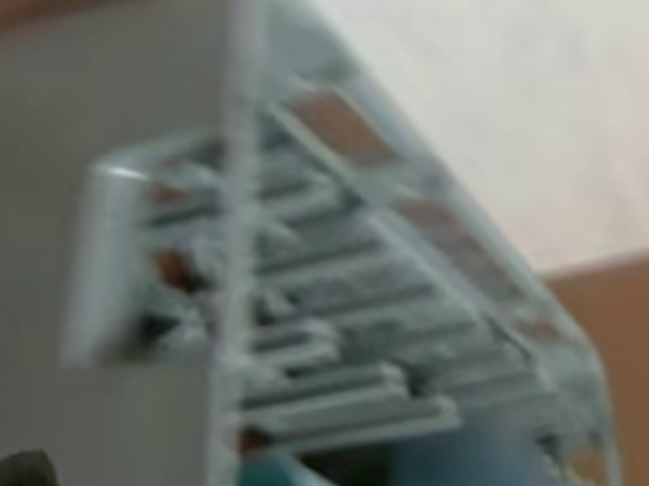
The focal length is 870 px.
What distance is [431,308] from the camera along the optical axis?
1.613 feet

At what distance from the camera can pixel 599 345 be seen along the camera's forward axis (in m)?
0.821

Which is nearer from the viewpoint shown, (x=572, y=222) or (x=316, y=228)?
(x=316, y=228)

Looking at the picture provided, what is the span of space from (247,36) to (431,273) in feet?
0.736

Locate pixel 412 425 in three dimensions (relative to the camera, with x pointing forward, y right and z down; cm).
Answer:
(37.5, 3.9, 7.8)

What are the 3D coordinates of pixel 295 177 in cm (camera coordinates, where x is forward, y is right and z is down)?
(38.5, -1.1, -2.8)

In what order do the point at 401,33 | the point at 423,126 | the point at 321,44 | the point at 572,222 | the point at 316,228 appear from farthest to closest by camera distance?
1. the point at 572,222
2. the point at 423,126
3. the point at 401,33
4. the point at 316,228
5. the point at 321,44

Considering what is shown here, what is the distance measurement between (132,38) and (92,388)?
0.111 metres

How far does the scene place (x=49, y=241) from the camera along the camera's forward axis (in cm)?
25.9

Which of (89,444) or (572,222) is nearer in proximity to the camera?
(89,444)

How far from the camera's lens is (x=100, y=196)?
258 mm

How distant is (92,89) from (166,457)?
0.395ft

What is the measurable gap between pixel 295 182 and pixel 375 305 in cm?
10.6

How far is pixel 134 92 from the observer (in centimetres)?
27.2

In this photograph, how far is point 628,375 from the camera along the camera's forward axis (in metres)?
0.795

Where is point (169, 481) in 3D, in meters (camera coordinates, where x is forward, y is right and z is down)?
(0.212, -0.033, 0.054)

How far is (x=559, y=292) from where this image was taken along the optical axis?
86.3cm

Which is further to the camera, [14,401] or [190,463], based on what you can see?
[14,401]

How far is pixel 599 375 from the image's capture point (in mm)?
644

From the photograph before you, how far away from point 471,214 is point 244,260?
0.213 metres

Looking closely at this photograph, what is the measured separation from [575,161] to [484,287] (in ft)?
0.695

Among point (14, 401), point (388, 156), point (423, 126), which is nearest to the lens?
point (14, 401)

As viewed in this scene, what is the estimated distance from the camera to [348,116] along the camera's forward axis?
0.357 metres
